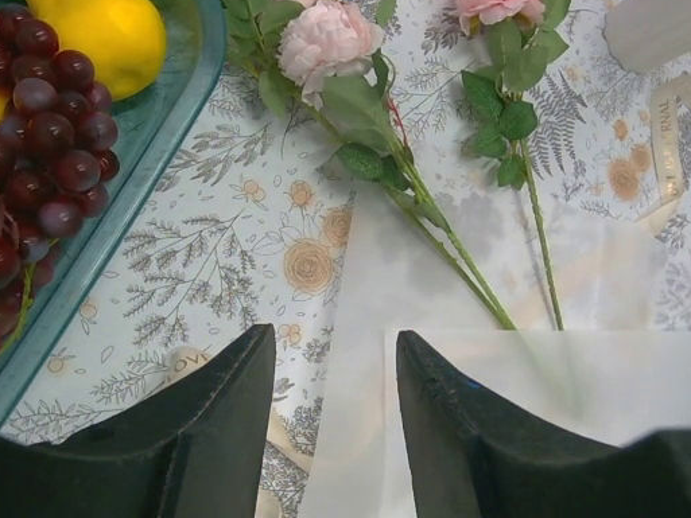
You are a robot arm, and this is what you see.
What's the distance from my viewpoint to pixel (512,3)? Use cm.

44.1 cm

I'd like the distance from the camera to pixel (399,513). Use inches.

15.3 in

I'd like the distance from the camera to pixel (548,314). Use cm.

48.2 cm

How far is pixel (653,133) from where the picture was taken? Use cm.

58.4 cm

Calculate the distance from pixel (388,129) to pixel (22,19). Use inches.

9.0 in

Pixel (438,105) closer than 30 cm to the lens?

no

